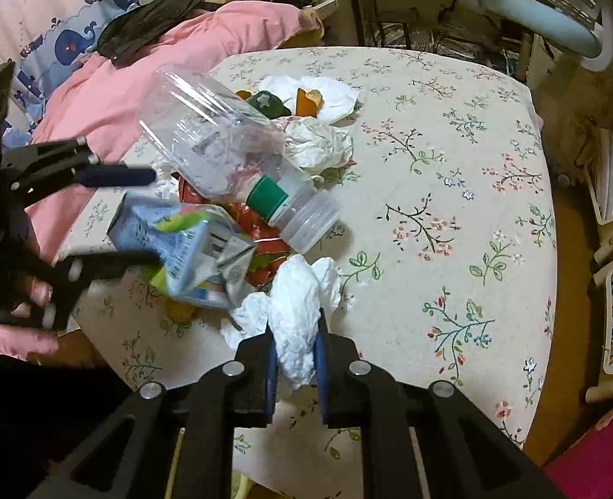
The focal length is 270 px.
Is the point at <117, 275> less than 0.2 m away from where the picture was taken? yes
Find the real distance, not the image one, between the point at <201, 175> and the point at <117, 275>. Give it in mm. 67 mm
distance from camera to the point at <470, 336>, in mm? 125 mm
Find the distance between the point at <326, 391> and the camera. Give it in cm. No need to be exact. 7 cm
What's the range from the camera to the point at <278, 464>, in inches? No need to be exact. 4 in
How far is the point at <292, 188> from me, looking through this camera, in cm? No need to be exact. 15 cm
